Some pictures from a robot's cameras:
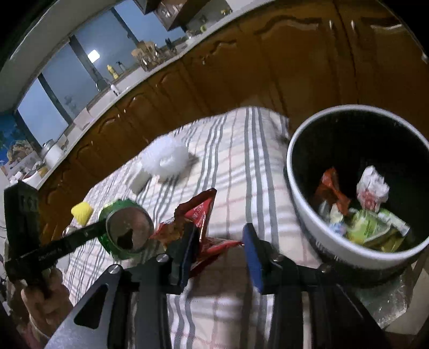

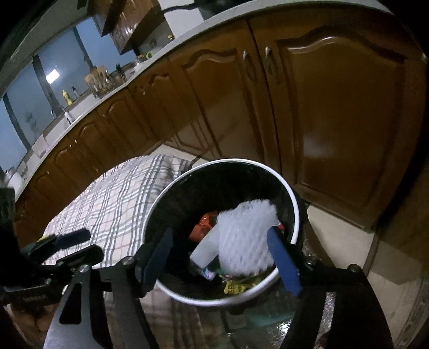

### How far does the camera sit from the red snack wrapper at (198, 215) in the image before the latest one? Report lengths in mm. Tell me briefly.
I'd say 126 mm.

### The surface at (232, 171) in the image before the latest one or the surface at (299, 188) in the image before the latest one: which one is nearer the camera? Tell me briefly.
The nearer one is the surface at (299, 188) in the image before the latest one.

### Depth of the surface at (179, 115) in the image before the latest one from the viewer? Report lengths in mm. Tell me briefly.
It's about 1412 mm away.

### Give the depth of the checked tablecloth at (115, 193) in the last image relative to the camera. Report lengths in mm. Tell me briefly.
Looks like 355 mm.

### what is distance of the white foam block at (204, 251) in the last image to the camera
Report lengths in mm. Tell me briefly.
It's 208 mm away.

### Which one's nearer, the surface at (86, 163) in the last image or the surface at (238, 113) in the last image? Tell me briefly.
The surface at (238, 113) in the last image, I think.

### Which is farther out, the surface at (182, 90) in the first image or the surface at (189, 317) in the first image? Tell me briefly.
It would be the surface at (182, 90) in the first image.

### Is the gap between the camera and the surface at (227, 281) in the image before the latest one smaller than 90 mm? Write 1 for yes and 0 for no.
0

